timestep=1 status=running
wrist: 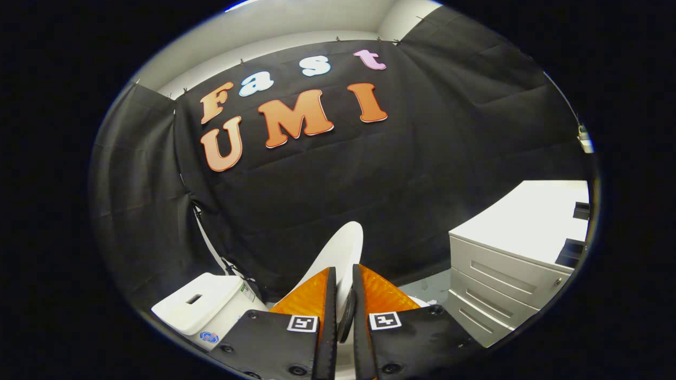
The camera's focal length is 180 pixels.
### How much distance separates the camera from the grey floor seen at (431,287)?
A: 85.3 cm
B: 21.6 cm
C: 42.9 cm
A: 85.3 cm

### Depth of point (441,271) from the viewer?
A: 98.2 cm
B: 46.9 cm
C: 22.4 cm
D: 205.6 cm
A: 98.2 cm

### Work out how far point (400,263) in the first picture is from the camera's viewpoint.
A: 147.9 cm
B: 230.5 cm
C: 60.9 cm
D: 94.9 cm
D: 94.9 cm

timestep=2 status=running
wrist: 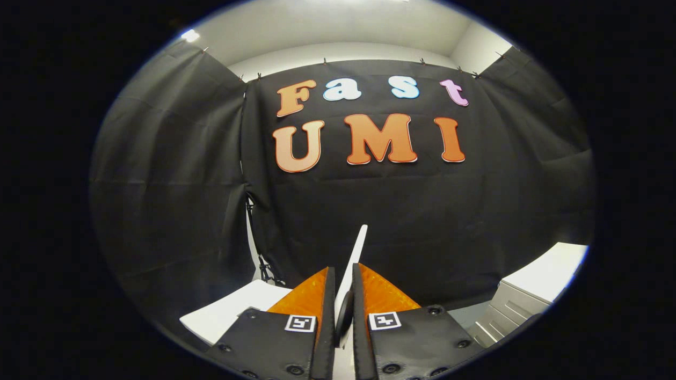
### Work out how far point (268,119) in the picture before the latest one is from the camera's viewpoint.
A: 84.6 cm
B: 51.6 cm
A: 84.6 cm

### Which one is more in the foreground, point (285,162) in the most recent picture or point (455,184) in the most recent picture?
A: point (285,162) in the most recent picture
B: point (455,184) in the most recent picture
B: point (455,184) in the most recent picture

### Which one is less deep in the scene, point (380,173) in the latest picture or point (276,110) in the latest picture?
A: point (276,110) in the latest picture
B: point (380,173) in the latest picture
B: point (380,173) in the latest picture

